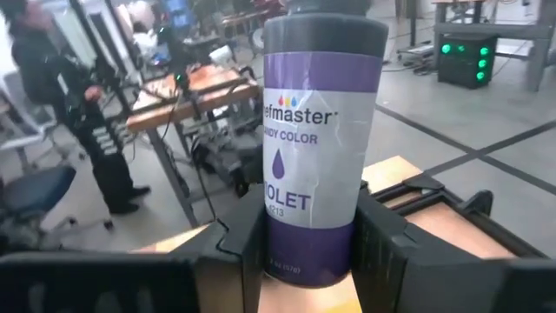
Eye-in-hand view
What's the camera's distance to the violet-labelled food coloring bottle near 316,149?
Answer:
0.074 meters
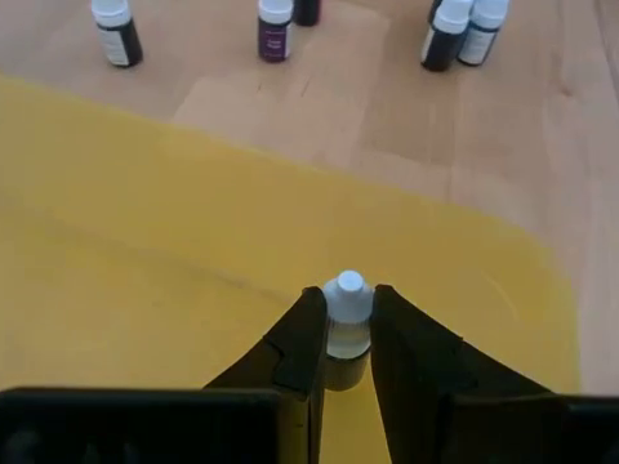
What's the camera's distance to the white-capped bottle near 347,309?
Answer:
0.099 meters
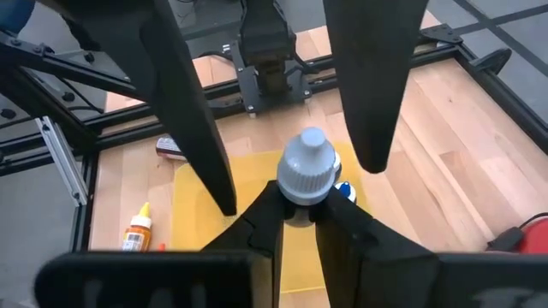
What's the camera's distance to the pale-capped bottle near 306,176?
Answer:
0.080 meters
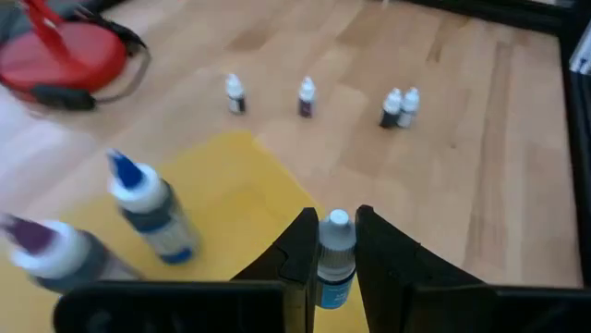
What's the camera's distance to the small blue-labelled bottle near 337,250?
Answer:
0.094 meters
